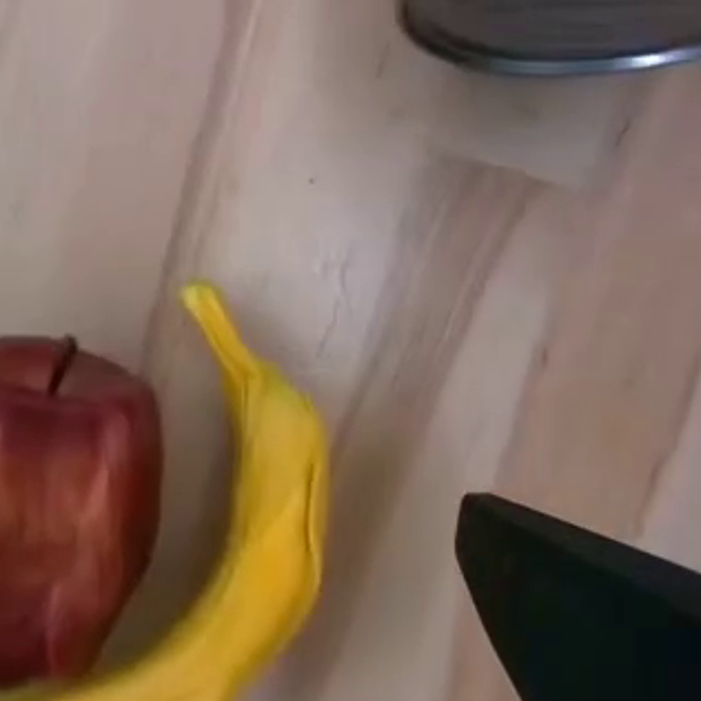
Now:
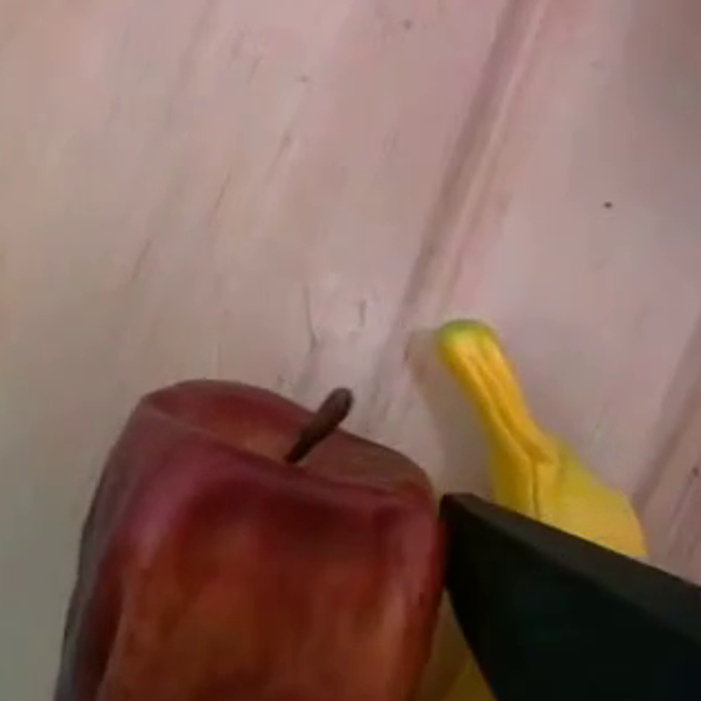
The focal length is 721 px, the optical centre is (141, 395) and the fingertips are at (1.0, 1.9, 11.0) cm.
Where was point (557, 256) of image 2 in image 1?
[277, 222]
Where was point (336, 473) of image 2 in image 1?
[69, 395]
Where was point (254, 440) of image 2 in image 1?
[27, 376]
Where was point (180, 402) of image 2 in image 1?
out of view
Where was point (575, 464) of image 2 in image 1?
[276, 377]
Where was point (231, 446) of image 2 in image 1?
[4, 383]
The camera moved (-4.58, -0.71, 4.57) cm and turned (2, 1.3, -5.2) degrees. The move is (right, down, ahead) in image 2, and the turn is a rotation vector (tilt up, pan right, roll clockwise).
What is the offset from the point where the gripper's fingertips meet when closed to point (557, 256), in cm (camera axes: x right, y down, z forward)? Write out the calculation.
In image 1: (277, 222)
Lens distortion: small
Corrected for the turn = (277, 222) rotated by (-2, -1.3, 5.2) degrees = (273, 261)
Parallax in x = 273 - 557 = -284 px
Pixels from centre = 273 - 141 = 132 px
Depth = (focal length × move right - pixels from centre × move ahead) / parallax = (721 × (-4.58) - 132 × 4.57) / (-284) = (-3302.18 - 603.24) / (-284) = -3905.42 / (-284) = 13.8 cm
Right of the camera = (x - centre x) × depth / focal length = (557 - 141) × 13.8 / 721 = 8.0 cm
Down from the camera = (y - centre y) × depth / focal length = (256 - 395) × 13.8 / 721 = -2.7 cm
From the fingertips = (right, down, depth) - fingertips = (8.0, -2.7, 13.8) - (1.0, 1.9, 11.0) = (7.0, -4.6, 2.8) cm
Between the fingers? no
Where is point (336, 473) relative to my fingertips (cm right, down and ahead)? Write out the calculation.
In image 1: (69, 395)
Lens distortion: small
Corrected for the turn = (69, 395) rotated by (-2, -1.3, 5.2) degrees = (52, 413)
Parallax in x = 52 - 336 = -284 px
Pixels from centre = 52 - 141 = -89 px
Depth = (focal length × move right - pixels from centre × move ahead) / parallax = (721 × (-4.58) - (-89) × 4.57) / (-284) = (-3302.18 - (-406.73)) / (-284) = -2895.45 / (-284) = 10.2 cm
Right of the camera = (x - centre x) × depth / focal length = (336 - 141) × 10.2 / 721 = 2.8 cm
Down from the camera = (y - centre y) × depth / focal length = (473 - 395) × 10.2 / 721 = 1.1 cm
From the fingertips = (right, down, depth) - fingertips = (2.8, 1.1, 10.2) - (1.0, 1.9, 11.0) = (1.8, -0.8, -0.8) cm
Between the fingers? yes
